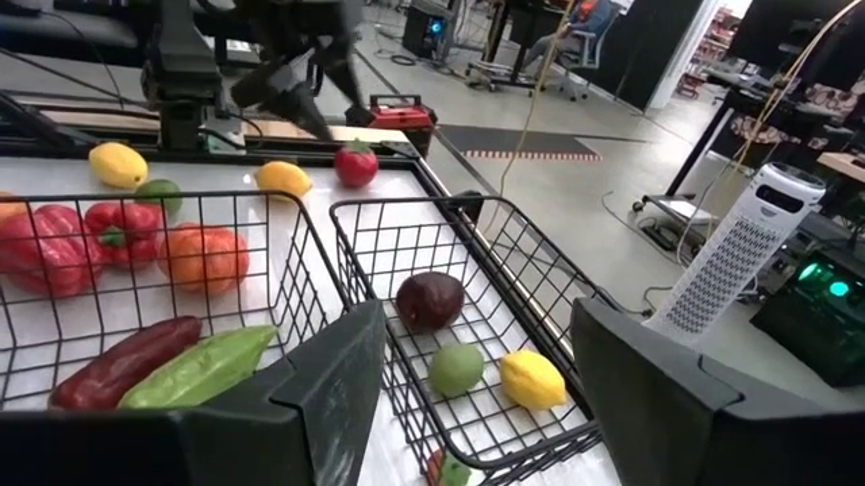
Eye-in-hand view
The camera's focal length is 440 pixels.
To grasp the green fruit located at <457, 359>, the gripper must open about 0.052 metres.
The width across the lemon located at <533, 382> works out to 0.055 metres.
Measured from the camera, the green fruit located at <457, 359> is 0.425 metres away.
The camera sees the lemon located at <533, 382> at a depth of 0.427 metres.
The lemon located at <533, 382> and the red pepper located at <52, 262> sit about 0.450 metres from each other.
